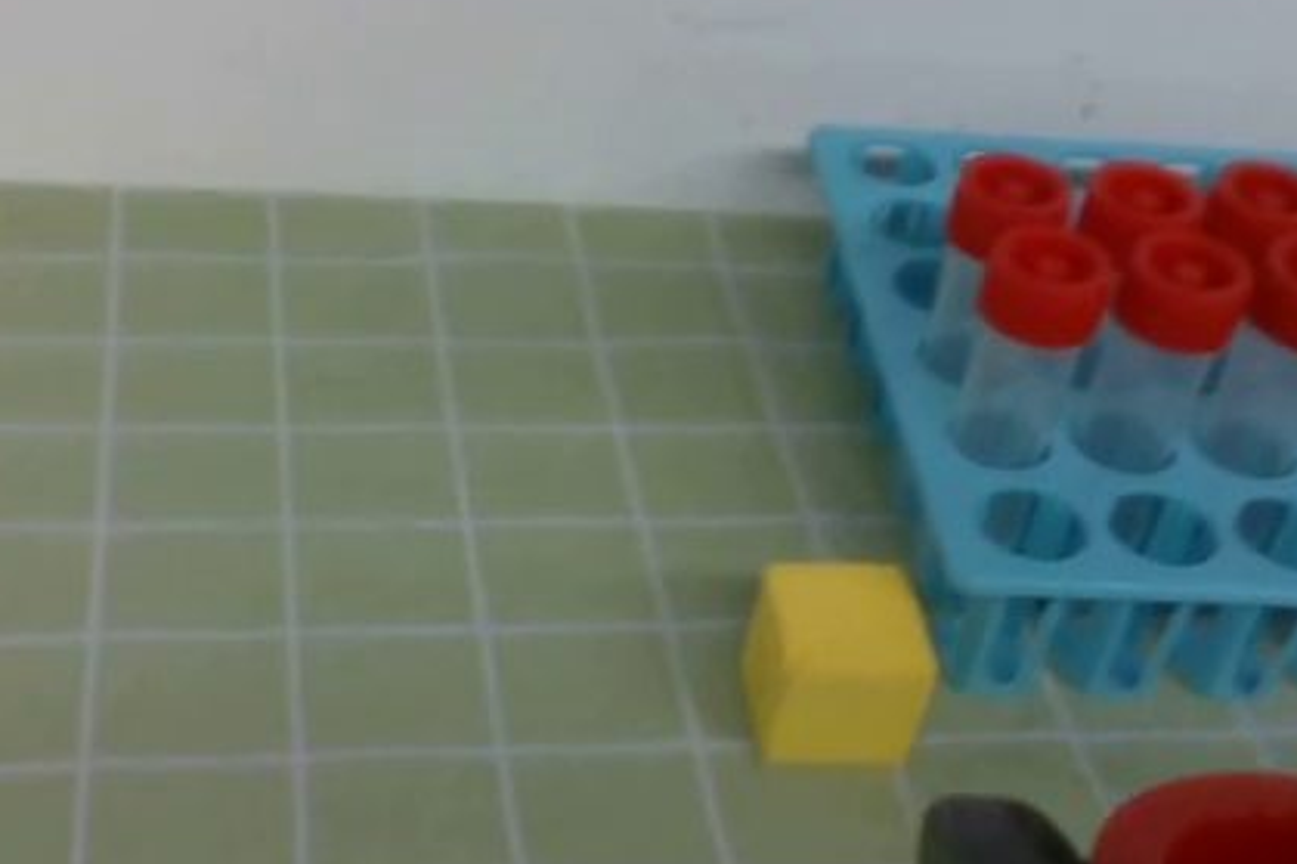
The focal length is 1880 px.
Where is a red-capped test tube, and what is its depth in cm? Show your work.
Position in the image: (1047, 277)
Opposite edges: (988, 462), (1065, 230)
Size in the image = sqrt((1065 - 988)^2 + (462 - 230)^2) = 244 px
True size: about 6.6 cm
Depth = focal length * true size / size in the image = 1880 * 6.6 / 244 = 50.9 cm
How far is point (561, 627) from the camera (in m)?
0.52
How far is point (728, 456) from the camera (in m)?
0.58
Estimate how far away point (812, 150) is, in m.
0.64
